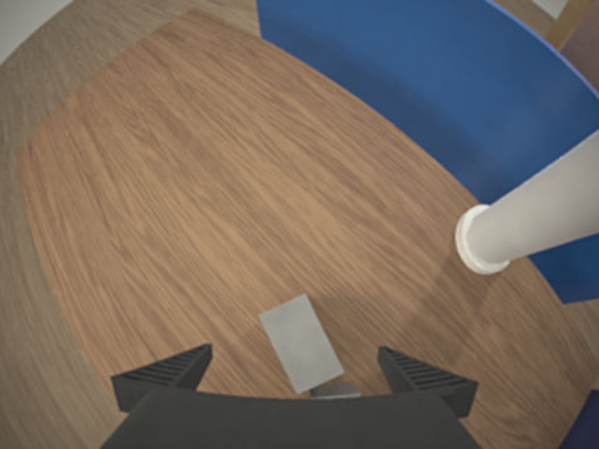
Estimate the distance from the camera to point (261, 122). 15 inches
Compute the depth of the block at (301, 343) in camera coordinates. 9 inches
For this image, determine the depth of point (351, 50). 22 inches
Distance of point (389, 282) relative to the block at (301, 343)? 5 inches
Work out how far point (451, 146) is from point (55, 257). 30 inches
